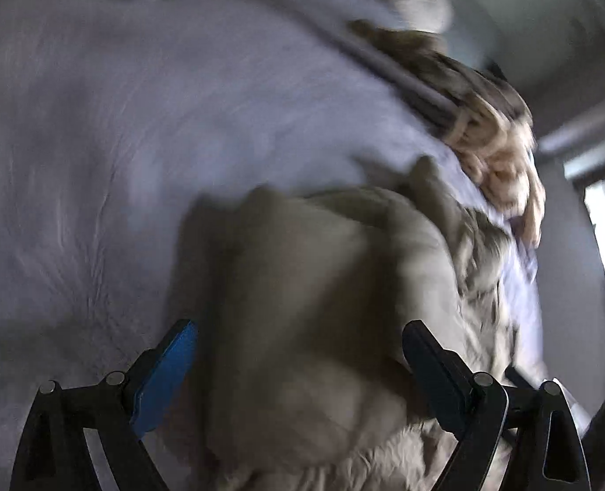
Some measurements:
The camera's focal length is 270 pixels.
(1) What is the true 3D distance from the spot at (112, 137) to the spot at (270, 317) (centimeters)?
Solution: 15.7 centimeters.
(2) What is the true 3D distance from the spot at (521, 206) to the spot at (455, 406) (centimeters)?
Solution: 76.8 centimeters.
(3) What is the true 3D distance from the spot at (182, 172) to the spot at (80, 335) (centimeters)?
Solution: 12.0 centimeters.
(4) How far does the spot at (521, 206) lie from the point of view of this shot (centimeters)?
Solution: 56.7 centimeters.
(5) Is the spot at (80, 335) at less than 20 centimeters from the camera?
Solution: Yes.
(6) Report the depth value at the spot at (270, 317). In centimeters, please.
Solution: 14.3 centimeters.
